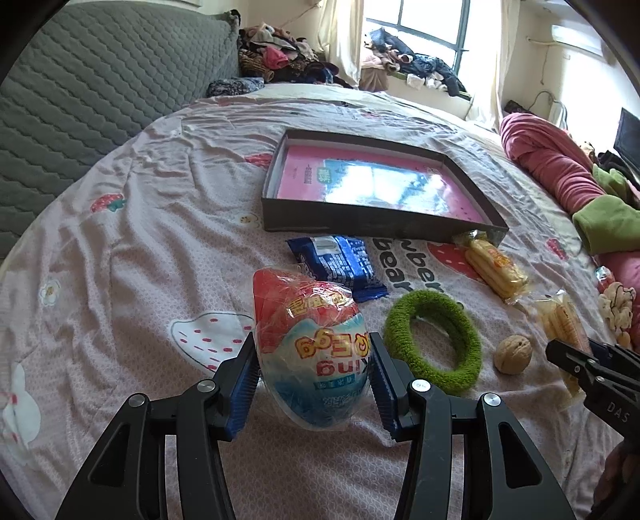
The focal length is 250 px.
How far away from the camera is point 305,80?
1.37 meters

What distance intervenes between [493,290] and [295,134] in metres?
0.38

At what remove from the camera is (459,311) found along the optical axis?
0.516ft

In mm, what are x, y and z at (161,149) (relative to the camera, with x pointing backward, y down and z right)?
(-366, -244, -300)

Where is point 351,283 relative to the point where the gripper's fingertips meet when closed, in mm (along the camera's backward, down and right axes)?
(-59, -27, 28)

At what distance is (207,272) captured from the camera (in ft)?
0.61

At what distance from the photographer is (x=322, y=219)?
0.778 feet

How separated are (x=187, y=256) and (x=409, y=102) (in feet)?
5.15

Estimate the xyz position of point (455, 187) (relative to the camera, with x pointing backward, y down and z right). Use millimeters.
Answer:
(-353, -147, 236)

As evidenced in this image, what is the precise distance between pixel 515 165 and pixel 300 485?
106.4cm

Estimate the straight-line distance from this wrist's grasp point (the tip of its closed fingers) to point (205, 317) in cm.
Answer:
8.1

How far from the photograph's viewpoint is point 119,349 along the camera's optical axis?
0.422 ft

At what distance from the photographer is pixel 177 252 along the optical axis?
196mm

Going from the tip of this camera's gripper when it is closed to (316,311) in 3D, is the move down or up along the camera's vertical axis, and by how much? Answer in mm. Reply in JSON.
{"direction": "up", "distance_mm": 20}

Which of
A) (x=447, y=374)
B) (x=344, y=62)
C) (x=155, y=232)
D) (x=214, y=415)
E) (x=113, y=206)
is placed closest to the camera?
(x=214, y=415)

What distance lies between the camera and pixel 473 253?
22.4 cm

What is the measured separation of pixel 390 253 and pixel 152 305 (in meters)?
0.21

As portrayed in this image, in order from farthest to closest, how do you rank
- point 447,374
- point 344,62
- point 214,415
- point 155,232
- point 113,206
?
point 344,62 > point 113,206 > point 155,232 > point 447,374 > point 214,415

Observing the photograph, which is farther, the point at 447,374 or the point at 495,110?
the point at 495,110

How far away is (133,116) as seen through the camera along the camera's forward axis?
0.46 metres

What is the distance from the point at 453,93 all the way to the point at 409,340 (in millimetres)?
3099

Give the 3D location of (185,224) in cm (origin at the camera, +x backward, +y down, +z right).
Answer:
(-22.7, -5.2, -13.5)

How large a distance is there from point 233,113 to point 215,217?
468mm

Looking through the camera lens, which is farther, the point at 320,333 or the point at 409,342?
the point at 409,342

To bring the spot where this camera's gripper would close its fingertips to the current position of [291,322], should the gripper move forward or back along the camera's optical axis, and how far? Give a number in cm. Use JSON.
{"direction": "back", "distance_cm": 3.8}

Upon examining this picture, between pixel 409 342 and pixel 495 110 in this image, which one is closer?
pixel 409 342

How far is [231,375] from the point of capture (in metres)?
0.08
